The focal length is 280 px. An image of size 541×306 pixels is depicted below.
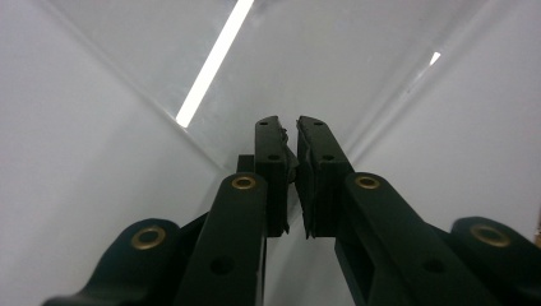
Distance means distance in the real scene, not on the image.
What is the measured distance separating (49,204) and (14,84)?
61 millimetres

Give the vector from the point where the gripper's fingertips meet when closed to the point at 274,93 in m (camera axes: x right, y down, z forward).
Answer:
(-0.003, -0.023, 0.023)

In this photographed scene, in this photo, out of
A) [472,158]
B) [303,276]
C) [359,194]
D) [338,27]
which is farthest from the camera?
[338,27]

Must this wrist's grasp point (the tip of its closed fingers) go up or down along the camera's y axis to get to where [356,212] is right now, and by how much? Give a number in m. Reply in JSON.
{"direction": "down", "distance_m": 0.019}

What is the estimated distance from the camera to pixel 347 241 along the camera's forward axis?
81 mm

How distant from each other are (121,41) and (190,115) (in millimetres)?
55

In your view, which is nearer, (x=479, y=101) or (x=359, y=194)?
(x=359, y=194)

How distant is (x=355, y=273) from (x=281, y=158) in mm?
38

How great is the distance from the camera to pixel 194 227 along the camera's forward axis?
69 mm

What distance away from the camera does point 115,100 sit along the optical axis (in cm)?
12.5

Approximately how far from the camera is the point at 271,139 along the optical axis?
93 millimetres

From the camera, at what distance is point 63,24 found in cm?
13.7

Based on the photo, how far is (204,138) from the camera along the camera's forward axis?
0.398 ft

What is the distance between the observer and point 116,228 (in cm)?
10.7

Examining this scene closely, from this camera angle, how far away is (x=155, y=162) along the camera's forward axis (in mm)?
116

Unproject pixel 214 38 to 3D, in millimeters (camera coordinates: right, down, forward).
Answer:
(-28, -58, 139)

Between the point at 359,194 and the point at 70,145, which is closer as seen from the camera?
the point at 359,194

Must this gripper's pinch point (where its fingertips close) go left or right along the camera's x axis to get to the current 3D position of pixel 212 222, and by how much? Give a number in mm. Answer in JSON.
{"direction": "left", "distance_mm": 18}

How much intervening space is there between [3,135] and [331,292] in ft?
0.49

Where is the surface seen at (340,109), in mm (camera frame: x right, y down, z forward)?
(33, -21, 130)

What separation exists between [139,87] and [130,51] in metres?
0.02

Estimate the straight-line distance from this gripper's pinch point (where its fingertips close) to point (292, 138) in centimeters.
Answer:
0.6

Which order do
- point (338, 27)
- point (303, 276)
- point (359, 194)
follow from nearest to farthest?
point (359, 194) < point (303, 276) < point (338, 27)

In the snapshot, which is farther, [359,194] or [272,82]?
[272,82]

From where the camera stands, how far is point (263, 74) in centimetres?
13.4

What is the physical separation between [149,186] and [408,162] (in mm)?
112

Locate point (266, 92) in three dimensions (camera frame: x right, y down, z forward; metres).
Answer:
(-0.002, -0.029, 0.131)
